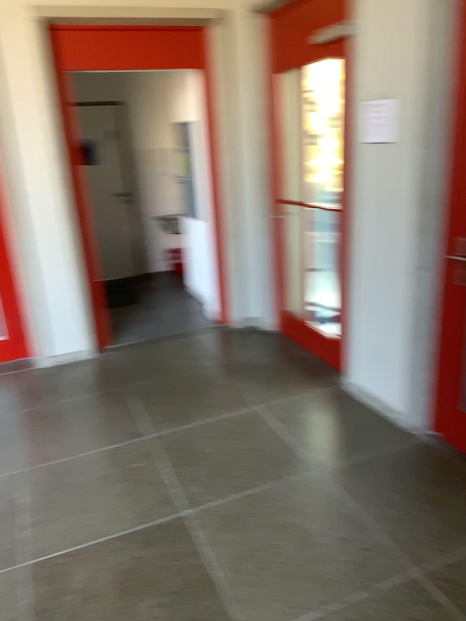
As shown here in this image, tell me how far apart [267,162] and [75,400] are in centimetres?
212

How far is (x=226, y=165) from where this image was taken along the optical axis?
411cm

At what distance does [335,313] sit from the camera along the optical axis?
124 inches

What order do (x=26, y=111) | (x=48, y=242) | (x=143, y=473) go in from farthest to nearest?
1. (x=48, y=242)
2. (x=26, y=111)
3. (x=143, y=473)

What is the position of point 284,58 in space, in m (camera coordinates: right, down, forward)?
(0.33, -1.54, 3.23)

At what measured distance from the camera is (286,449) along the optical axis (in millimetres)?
2684

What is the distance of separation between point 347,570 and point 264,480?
61 cm

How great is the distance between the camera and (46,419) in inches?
123

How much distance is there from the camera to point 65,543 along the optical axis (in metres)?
2.14

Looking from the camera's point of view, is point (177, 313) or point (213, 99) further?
point (177, 313)

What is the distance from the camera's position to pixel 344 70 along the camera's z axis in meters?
2.62

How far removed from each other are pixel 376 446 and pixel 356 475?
28 cm

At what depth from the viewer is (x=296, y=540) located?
2.07 m

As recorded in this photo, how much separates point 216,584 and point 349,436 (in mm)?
1140

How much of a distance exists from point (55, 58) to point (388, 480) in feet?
11.2

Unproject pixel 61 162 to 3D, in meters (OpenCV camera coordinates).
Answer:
(-1.24, -1.02, 3.72)

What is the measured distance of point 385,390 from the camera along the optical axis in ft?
9.27

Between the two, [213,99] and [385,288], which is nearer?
[385,288]

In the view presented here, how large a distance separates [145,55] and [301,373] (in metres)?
2.56

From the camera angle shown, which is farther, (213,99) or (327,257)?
(213,99)

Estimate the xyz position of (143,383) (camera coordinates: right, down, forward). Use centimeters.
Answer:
(-61, 54, 352)

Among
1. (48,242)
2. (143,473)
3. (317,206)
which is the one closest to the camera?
(143,473)

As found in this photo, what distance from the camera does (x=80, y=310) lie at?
161 inches
